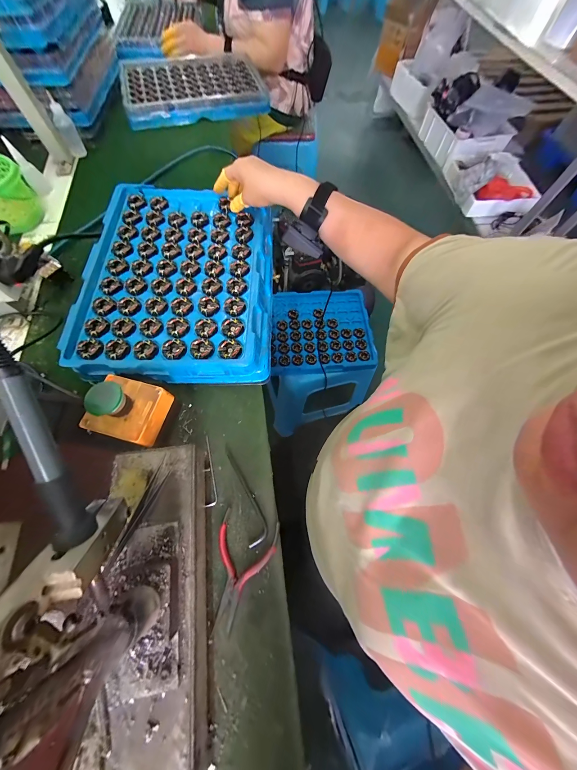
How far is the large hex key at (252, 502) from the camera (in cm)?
33.5
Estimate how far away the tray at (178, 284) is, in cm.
41.7
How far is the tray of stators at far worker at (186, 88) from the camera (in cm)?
73.6
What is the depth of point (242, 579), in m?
0.290
